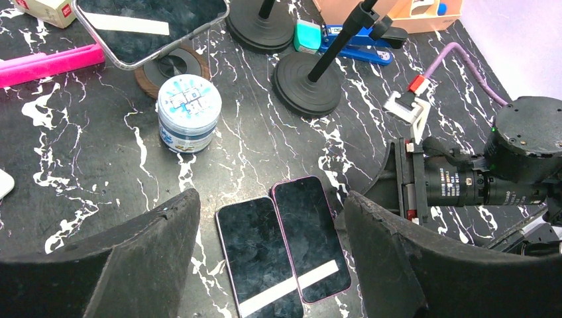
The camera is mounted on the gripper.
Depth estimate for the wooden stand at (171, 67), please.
0.366 m.
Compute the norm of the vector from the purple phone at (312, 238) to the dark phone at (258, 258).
0.072 m.
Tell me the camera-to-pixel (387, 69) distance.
0.528 m.
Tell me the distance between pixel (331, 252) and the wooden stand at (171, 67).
0.308 m.
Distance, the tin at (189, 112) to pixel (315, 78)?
0.208 m.
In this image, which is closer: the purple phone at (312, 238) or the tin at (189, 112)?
The tin.
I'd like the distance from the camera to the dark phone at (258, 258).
0.322 m.
